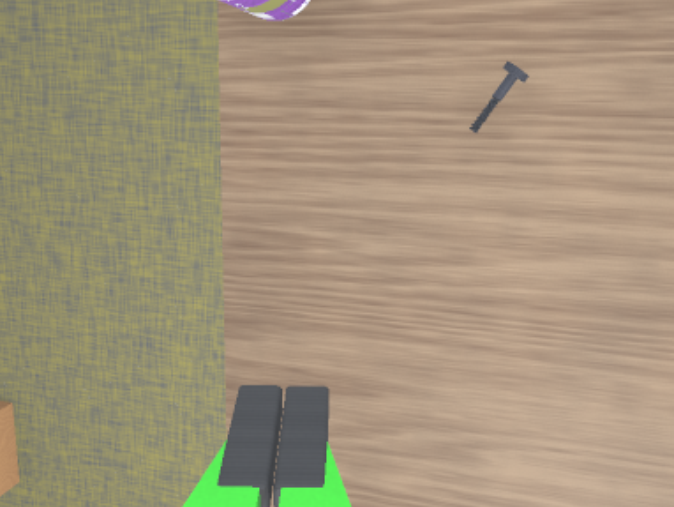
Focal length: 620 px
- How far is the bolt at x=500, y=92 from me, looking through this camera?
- 33.9 cm
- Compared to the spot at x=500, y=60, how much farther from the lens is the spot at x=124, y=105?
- 90.1 cm
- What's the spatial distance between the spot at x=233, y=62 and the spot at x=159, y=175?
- 92.5 cm
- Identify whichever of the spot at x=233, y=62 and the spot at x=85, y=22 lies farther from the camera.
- the spot at x=85, y=22
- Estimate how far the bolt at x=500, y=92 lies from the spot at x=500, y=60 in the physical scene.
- 2.0 cm
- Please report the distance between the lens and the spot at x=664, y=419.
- 36.3 cm
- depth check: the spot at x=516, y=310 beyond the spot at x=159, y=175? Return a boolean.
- false
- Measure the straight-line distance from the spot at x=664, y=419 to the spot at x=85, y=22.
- 124.0 cm
